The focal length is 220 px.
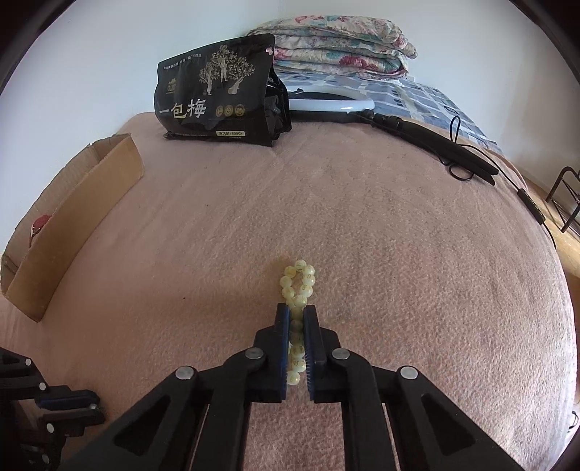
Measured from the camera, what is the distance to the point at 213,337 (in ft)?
0.40

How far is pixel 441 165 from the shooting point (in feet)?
0.78

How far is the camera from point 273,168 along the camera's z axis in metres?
0.23

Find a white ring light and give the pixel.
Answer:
(332, 103)

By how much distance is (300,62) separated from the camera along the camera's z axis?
71.5 centimetres

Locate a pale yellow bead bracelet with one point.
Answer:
(299, 281)

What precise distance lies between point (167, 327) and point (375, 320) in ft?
0.43

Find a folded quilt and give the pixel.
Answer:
(341, 44)

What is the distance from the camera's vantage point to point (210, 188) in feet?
0.69

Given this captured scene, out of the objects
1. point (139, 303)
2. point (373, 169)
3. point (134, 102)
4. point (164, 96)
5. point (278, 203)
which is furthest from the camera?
point (134, 102)

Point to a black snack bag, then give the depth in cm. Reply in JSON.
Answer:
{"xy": [221, 94], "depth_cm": 23.4}

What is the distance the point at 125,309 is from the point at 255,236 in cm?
11.9

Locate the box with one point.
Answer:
[76, 225]

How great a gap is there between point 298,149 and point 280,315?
21.0cm

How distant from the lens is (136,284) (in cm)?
14.4

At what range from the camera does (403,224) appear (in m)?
0.17

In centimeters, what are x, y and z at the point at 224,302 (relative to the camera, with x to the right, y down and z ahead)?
(-4.2, 3.2, 13.5)

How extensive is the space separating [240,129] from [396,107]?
43.8cm

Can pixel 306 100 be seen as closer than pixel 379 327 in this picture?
No

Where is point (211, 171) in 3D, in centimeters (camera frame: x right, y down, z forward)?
(-9.0, -9.2, 23.1)

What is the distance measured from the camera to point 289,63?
726mm

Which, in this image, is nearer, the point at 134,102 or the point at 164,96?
the point at 164,96
